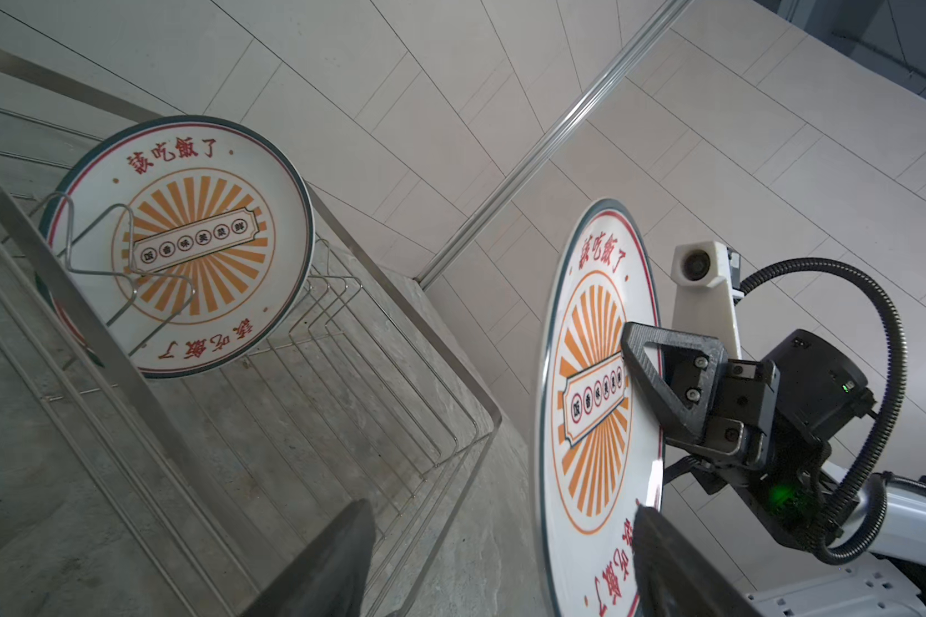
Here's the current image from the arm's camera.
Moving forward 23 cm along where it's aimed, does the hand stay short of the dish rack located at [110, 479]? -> no
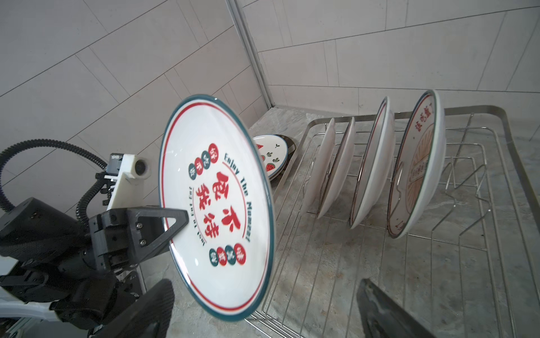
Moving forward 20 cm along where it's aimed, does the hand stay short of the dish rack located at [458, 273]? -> no
